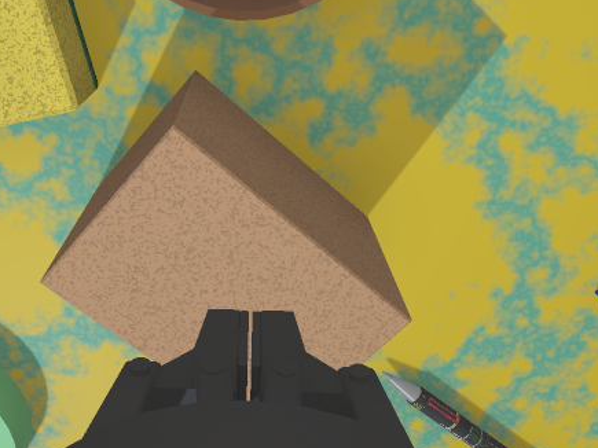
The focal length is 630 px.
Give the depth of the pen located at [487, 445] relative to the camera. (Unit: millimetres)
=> 344 millimetres
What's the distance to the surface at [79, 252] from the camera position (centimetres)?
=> 19.6 centimetres
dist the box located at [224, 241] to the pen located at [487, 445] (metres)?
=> 0.219 metres
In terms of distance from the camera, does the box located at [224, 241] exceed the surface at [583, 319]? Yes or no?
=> No
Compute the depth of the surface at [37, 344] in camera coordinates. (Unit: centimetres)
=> 31.1 centimetres
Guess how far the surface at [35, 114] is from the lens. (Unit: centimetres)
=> 22.6 centimetres
